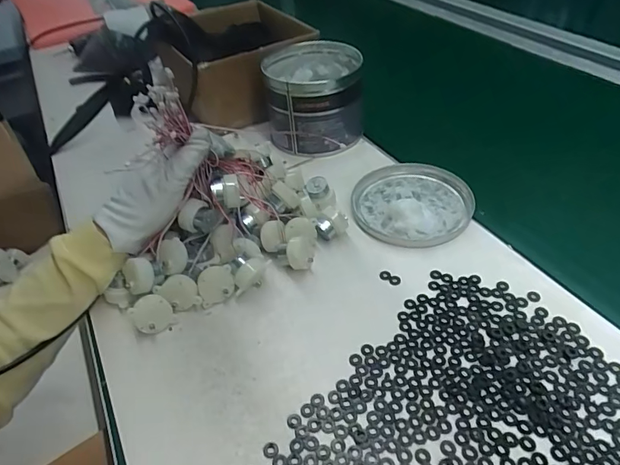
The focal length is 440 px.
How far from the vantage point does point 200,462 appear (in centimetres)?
30.9

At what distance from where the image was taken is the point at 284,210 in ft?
1.498

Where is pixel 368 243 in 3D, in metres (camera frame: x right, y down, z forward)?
(0.060, 0.011, 0.462)

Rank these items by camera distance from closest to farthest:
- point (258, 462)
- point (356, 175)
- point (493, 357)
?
point (258, 462) < point (493, 357) < point (356, 175)

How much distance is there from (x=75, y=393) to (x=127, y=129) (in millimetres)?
384

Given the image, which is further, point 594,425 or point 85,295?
point 85,295

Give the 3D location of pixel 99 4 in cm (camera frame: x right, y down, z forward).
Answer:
(-37.1, -40.2, 78.2)

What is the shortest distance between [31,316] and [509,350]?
1.299 ft

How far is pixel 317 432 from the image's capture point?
0.320m

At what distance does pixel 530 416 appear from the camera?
0.317m

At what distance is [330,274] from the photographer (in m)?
0.435

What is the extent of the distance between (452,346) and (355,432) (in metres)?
0.109

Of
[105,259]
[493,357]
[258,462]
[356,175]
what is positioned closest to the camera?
[258,462]

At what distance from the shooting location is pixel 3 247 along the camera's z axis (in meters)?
0.665

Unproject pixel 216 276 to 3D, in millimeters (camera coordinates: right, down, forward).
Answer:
(-85, 40, 403)

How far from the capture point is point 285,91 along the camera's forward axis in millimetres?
525

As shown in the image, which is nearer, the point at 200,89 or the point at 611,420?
the point at 611,420

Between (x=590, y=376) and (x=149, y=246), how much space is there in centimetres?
38.2

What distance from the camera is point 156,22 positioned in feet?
1.887

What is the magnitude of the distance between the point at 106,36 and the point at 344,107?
1.651ft

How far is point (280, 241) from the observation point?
43.4cm

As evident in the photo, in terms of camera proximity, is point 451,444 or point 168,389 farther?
point 168,389

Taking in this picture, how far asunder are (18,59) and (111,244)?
1.146 m
